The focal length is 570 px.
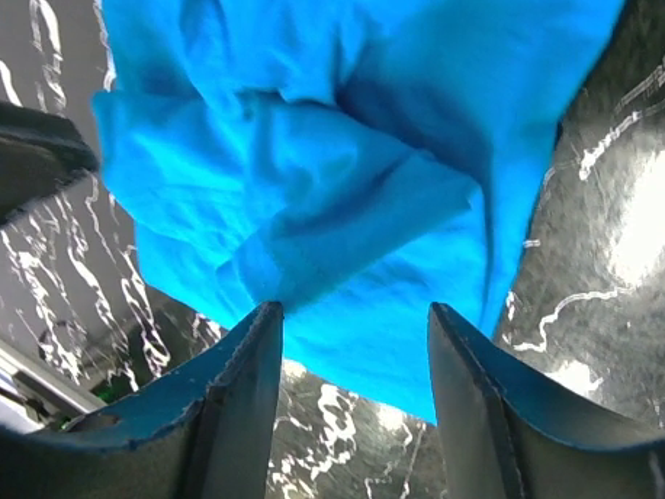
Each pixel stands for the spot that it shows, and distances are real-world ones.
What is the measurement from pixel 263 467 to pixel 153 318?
12.03 inches

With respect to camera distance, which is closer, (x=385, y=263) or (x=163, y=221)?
(x=385, y=263)

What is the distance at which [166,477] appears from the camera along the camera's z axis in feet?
0.207

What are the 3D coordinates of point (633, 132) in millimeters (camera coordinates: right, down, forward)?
(92, -36, 167)

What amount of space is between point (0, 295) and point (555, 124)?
54.2 centimetres

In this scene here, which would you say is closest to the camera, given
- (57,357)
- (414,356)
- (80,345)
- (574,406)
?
(574,406)

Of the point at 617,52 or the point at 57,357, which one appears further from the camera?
the point at 57,357

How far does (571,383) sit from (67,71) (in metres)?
0.297

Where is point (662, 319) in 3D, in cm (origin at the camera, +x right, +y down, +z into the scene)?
(11.6, 2.5, 19.3)

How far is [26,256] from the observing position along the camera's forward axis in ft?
1.538

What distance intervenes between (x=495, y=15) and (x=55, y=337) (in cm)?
49.8

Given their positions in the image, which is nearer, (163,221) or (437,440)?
(163,221)

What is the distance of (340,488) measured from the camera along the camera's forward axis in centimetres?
38.1

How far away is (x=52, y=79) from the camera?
0.322 m

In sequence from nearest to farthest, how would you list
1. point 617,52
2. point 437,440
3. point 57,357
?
point 617,52
point 437,440
point 57,357

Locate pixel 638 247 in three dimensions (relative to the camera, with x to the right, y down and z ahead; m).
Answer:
(0.103, -0.001, 0.185)

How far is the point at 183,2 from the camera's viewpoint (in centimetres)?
19.6

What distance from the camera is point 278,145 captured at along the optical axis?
0.656 feet

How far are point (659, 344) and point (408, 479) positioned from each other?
18.1 centimetres

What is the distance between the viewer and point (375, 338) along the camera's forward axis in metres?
0.248

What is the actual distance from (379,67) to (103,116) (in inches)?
5.38

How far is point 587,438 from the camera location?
6.3 centimetres

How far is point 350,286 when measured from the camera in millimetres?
235
